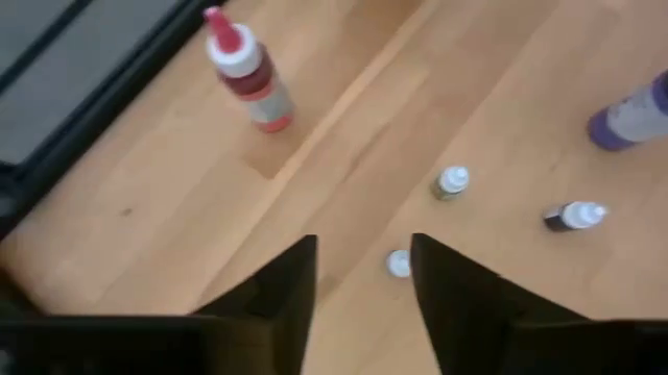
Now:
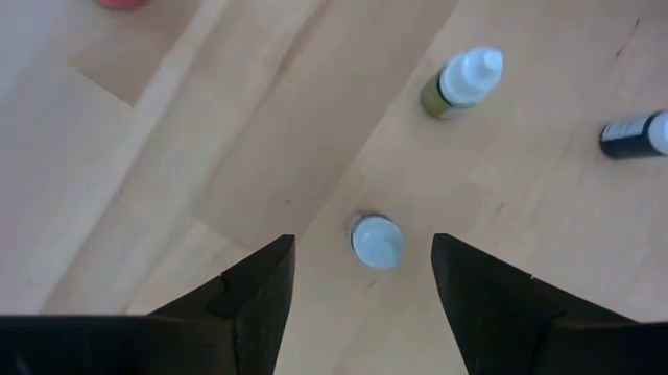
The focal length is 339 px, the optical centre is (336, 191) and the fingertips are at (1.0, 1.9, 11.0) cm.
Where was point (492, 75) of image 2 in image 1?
[463, 179]
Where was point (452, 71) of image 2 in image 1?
[444, 176]
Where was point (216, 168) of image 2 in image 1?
[311, 219]
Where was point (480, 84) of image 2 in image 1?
[458, 183]
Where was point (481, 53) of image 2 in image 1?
[456, 169]
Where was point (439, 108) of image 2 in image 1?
[440, 194]
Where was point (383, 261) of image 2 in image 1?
[404, 273]
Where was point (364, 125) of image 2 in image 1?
[398, 201]
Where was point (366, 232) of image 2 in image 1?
[395, 259]
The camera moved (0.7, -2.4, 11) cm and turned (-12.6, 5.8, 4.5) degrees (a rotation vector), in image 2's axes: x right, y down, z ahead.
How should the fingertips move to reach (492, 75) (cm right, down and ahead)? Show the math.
Same point in image 1: (463, 179)
Lens distortion: small
Without the rotation = (463, 179) rotated by (12.6, -5.8, -4.5) degrees = (425, 95)
Shift in x = 425 - 492 = -67 px
Pixels from centre = 425 - 336 = 89 px
Depth = (focal length · move right - pixels from centre · move ahead) / shift = (339 · 0.7 - 89 · 11) / (-67) = (237.3 - 979) / (-67) = -741.7 / (-67) = 11.1 cm
Right of the camera = (x - centre x) · depth / focal length = (492 - 336) · 11.1 / 339 = 5.1 cm
Down from the camera = (y - centre y) · depth / focal length = (75 - 191) · 11.1 / 339 = -3.8 cm
Offset = (right, down, depth) - fingertips = (5.1, -3.8, 11.1) - (1.0, 1.9, 11.0) = (4.1, -5.7, 0.1) cm
Between the fingers? no
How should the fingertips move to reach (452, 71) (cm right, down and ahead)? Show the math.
Same point in image 1: (444, 176)
Lens distortion: small
Without the rotation = (444, 176) rotated by (12.6, -5.8, -4.5) degrees = (406, 93)
Shift in x = 406 - 452 = -46 px
Pixels from centre = 406 - 336 = 70 px
Depth = (focal length · move right - pixels from centre · move ahead) / shift = (339 · 0.7 - 70 · 11) / (-46) = (237.3 - 770) / (-46) = -532.7 / (-46) = 11.6 cm
Right of the camera = (x - centre x) · depth / focal length = (452 - 336) · 11.6 / 339 = 4.0 cm
Down from the camera = (y - centre y) · depth / focal length = (71 - 191) · 11.6 / 339 = -4.1 cm
Offset = (right, down, depth) - fingertips = (4.0, -4.1, 11.6) - (1.0, 1.9, 11.0) = (3.0, -6.0, 0.6) cm
Between the fingers? no
